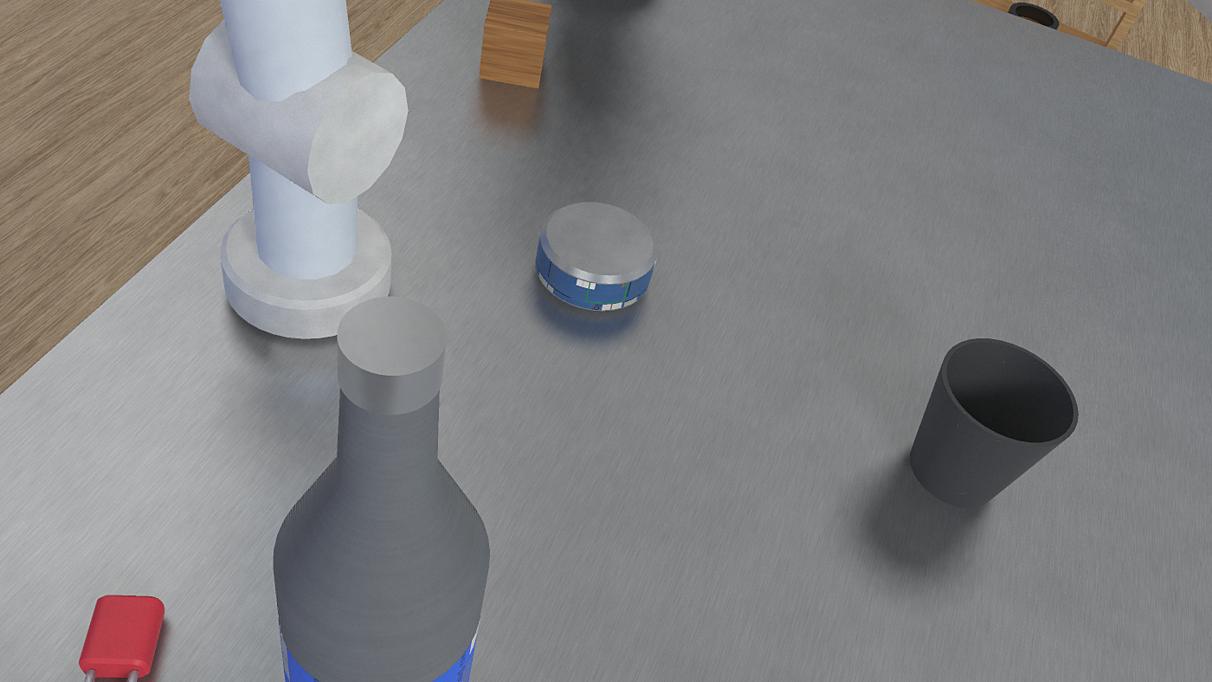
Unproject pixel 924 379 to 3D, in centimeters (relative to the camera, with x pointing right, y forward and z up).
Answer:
(22.9, 75.2, -2.8)

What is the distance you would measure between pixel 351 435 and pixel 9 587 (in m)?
0.335

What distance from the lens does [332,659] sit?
35.7 centimetres

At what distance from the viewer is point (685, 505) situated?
25.20 inches

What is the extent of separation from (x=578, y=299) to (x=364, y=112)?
21.1 centimetres

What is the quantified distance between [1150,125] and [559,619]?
0.840 metres

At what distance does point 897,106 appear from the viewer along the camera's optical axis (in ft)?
3.276

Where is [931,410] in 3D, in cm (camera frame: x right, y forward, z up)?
(20.4, 65.3, -4.4)

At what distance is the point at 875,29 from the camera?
1.094 meters

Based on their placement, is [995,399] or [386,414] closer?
[386,414]

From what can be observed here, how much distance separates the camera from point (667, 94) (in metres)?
0.942

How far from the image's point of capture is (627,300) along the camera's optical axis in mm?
737

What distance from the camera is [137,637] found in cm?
50.7

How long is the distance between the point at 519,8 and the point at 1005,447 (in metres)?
0.546

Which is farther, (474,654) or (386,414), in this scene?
(474,654)

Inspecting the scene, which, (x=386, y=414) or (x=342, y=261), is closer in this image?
(x=386, y=414)

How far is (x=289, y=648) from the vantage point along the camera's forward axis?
1.242 ft
